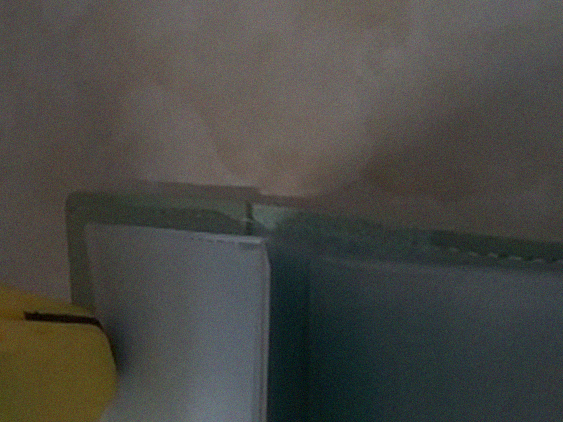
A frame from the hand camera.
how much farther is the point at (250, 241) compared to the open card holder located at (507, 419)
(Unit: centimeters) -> The camera's distance to the point at (250, 241) is greater than its distance to the open card holder located at (507, 419) by 3.3 centimeters.
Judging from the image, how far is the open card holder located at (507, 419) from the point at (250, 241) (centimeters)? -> Between the open card holder located at (507, 419) and the point at (250, 241), the distance is 5.5 centimeters.
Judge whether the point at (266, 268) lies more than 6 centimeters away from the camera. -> Yep.
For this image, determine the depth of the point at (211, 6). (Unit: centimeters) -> The depth of the point at (211, 6) is 14.6 centimeters.
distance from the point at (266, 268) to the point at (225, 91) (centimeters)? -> From the point at (266, 268) to the point at (225, 91) it is 3.5 centimeters.
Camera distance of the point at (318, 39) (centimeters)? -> The point at (318, 39) has a depth from the camera of 12.9 centimeters.
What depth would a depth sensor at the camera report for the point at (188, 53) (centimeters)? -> The camera is separated from the point at (188, 53) by 15.2 centimeters.
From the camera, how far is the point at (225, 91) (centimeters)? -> The point at (225, 91) has a depth from the camera of 14.5 centimeters.
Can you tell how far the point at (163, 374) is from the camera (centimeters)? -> The point at (163, 374) appears at a camera distance of 15.5 centimeters.
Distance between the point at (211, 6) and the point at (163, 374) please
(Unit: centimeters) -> distance from the point at (211, 6) to the point at (163, 374) is roughly 7.3 centimeters
